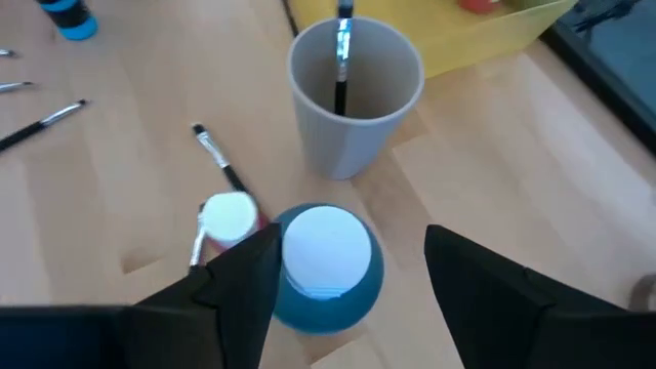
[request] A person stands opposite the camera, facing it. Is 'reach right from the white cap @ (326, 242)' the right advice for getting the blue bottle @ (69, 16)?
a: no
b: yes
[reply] b
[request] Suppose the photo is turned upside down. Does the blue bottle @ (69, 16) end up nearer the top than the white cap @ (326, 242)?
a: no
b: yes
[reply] a
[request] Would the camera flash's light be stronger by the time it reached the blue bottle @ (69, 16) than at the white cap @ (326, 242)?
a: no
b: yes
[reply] a
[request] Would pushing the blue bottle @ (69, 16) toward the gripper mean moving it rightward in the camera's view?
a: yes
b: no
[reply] a
